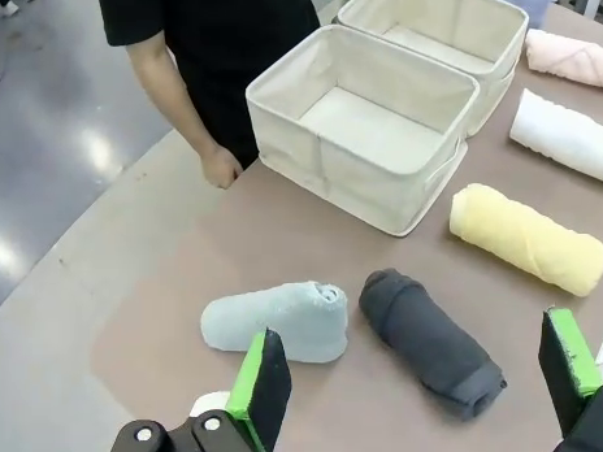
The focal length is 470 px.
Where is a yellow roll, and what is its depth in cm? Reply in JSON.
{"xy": [565, 257], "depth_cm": 56.6}
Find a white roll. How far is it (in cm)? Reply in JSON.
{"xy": [563, 134], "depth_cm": 69.4}
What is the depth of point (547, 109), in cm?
71.4
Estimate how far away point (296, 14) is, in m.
0.839
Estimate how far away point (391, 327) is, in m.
0.537
